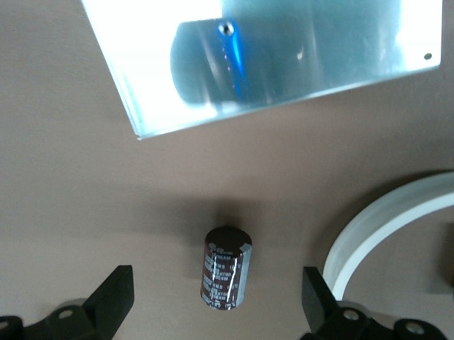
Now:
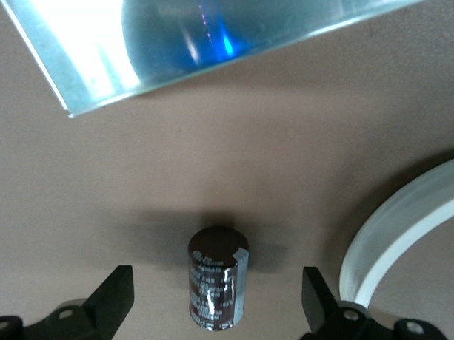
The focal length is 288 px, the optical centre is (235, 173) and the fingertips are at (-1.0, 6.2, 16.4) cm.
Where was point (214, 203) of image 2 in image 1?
[226, 203]
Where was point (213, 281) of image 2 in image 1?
[224, 266]
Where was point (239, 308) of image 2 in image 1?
[241, 292]
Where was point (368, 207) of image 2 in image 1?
[349, 214]
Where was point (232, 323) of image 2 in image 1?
[235, 304]
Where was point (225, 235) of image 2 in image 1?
[234, 233]
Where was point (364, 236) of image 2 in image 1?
[343, 238]
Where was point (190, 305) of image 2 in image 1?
[202, 288]
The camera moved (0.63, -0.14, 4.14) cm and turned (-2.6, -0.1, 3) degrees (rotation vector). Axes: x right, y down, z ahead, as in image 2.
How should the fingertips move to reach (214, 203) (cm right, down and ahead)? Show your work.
In image 1: (226, 203)
Lens distortion: small
Corrected for the turn = (226, 203) rotated by (2.6, 0.1, -3) degrees = (228, 190)
Parallax in x = 228 − 214 = 14 px
Pixels from centre = 228 − 235 = -7 px
Depth = (focal length × move right − pixels from centre × move ahead) ÷ parallax = (288 × 0.63 − (-7) × 4.14) ÷ 14 = (181.44 − (-28.98)) ÷ 14 = 210.42 ÷ 14 = 15.0 cm
Right of the camera = (x − centre x) × depth ÷ focal length = (214 − 235) × 15.0 ÷ 288 = -1.1 cm
Down from the camera = (y − centre y) × depth ÷ focal length = (203 − 173) × 15.0 ÷ 288 = 1.6 cm
Offset = (right, down, depth) − fingertips = (-1.1, 1.6, 15.0) − (-1.0, 6.2, 16.4) = (-0.1, -4.6, -1.4) cm
Is that point where the fingertips would close? no
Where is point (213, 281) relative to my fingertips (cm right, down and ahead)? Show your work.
In image 1: (224, 266)
Lens distortion: small
Corrected for the turn = (224, 266) rotated by (2.6, 0.1, -3) degrees = (229, 252)
Parallax in y = 252 − 281 = -29 px
Pixels from centre = 252 − 173 = 79 px
Depth = (focal length × move down − pixels from centre × move ahead) ÷ parallax = (288 × (-0.14) − 79 × 4.14) ÷ (-29) = (-40.32 − 327.06) ÷ (-29) = -367.38 ÷ (-29) = 12.7 cm
Right of the camera = (x − centre x) × depth ÷ focal length = (213 − 235) × 12.7 ÷ 288 = -1.0 cm
Down from the camera = (y − centre y) × depth ÷ focal length = (281 − 173) × 12.7 ÷ 288 = 4.8 cm
Offset = (right, down, depth) − fingertips = (-1.0, 4.8, 12.7) − (-1.0, 6.2, 16.4) = (0.0, -1.4, -3.7) cm
Is that point where the fingertips would close? maybe
